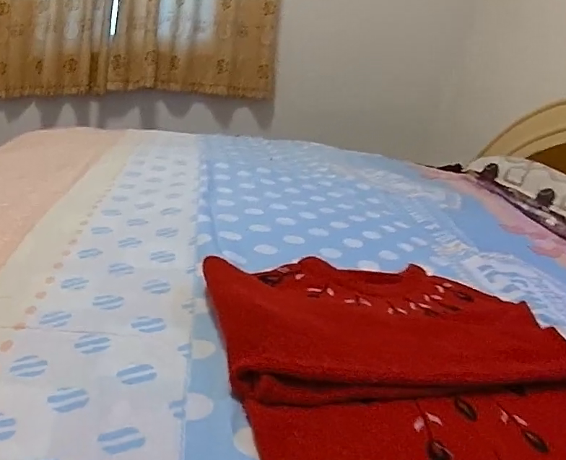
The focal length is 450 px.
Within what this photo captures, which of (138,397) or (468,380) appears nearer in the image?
(138,397)

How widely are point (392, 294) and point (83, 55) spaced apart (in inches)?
78.24

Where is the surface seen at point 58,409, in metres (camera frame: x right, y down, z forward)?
(-0.150, 0.114, 0.248)

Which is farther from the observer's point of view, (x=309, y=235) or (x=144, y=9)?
(x=144, y=9)

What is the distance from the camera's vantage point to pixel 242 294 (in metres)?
0.38

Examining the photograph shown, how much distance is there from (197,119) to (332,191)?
1.48 m

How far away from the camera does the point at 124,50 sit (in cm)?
192.9

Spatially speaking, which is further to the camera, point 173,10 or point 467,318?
point 173,10

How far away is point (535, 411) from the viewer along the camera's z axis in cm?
31.8

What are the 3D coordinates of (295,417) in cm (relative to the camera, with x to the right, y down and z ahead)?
(1.0, 12.4, 27.6)

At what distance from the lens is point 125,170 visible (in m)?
0.84

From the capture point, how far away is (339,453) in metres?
0.25

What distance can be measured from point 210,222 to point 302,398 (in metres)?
0.36

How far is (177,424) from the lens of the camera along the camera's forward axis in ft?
0.86

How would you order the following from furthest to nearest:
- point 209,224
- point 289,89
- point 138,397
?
point 289,89
point 209,224
point 138,397

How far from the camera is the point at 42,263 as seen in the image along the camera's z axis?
44.5 centimetres

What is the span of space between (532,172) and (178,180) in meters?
1.11

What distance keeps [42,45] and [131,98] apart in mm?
540

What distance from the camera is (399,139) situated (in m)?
2.41

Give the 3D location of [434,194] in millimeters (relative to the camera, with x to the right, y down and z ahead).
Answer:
(385, -105, 1086)

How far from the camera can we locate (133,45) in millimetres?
1931

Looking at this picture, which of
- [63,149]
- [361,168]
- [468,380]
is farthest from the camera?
[361,168]

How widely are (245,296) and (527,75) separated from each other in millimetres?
1890
